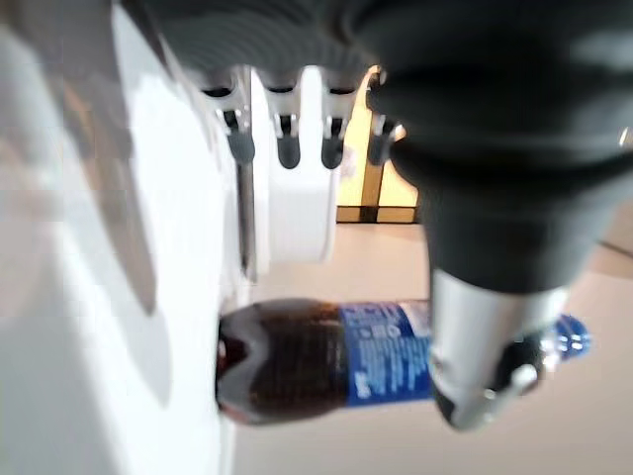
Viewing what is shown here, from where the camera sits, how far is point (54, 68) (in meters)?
0.05

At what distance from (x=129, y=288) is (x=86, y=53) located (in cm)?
5.5

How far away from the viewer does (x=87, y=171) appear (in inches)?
2.54

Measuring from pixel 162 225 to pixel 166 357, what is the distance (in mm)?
50

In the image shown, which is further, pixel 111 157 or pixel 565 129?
pixel 111 157

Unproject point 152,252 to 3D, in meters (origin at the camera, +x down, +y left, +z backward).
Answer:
(0.000, 0.055, -0.101)

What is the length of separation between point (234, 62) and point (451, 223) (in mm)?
68

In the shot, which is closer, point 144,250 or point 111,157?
point 111,157

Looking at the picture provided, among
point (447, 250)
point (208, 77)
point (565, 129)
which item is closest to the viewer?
point (565, 129)

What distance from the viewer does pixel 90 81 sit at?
0.06m

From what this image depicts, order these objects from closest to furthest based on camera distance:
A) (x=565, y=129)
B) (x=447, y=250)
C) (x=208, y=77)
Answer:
(x=565, y=129)
(x=447, y=250)
(x=208, y=77)

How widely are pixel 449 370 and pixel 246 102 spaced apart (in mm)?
123

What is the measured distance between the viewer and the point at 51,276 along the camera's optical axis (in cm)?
5.6

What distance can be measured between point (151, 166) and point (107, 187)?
29 mm

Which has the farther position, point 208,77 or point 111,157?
point 208,77

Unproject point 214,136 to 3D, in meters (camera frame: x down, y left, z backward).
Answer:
(-0.077, 0.070, -0.200)

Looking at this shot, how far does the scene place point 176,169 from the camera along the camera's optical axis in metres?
0.12

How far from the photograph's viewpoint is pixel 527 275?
0.07m

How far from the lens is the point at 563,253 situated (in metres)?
0.06

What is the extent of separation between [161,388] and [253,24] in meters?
0.12

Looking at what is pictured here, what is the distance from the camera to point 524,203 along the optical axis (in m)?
0.06

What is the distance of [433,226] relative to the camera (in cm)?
7.0

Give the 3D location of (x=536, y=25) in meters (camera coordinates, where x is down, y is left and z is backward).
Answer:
(-0.031, -0.029, -0.042)
